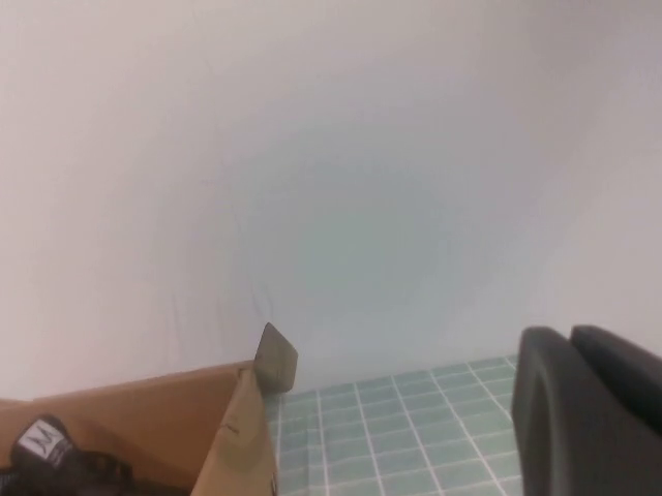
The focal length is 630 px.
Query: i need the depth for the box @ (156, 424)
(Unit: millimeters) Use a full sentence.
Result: The photo places the box @ (156, 424) at a depth of 561 mm.
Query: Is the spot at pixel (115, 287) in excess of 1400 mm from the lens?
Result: no
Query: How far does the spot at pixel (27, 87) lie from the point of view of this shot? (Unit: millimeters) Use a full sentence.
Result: From the viewpoint of this photo, the spot at pixel (27, 87) is 673 mm away.
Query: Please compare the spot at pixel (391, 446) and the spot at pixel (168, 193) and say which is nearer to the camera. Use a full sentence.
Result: Depth-wise, of the spot at pixel (391, 446) and the spot at pixel (168, 193), the nearer is the spot at pixel (391, 446).
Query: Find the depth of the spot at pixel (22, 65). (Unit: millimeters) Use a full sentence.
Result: The spot at pixel (22, 65) sits 665 mm from the camera.
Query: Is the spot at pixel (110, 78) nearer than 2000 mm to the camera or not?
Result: yes
